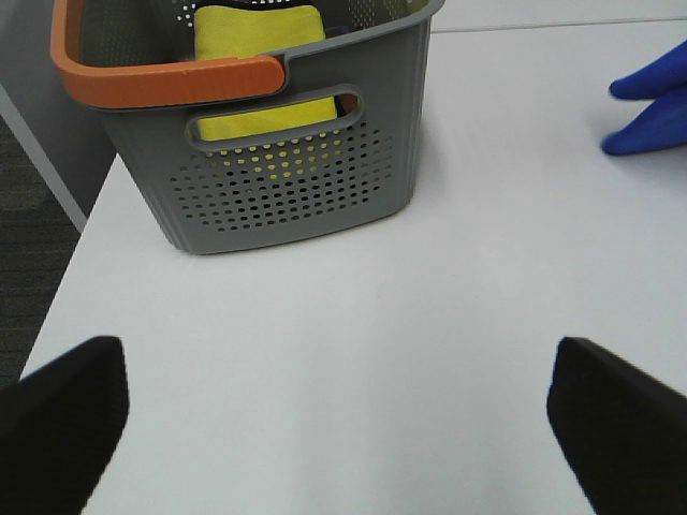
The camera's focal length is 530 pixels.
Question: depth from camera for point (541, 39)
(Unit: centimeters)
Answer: 61 centimeters.

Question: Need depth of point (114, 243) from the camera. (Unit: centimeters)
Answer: 48 centimeters.

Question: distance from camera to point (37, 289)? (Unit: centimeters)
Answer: 142 centimeters.

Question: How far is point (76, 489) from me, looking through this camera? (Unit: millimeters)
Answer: 100 millimeters.

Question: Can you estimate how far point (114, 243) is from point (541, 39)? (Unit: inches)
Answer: 20 inches.

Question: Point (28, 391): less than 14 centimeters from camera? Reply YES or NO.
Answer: YES.

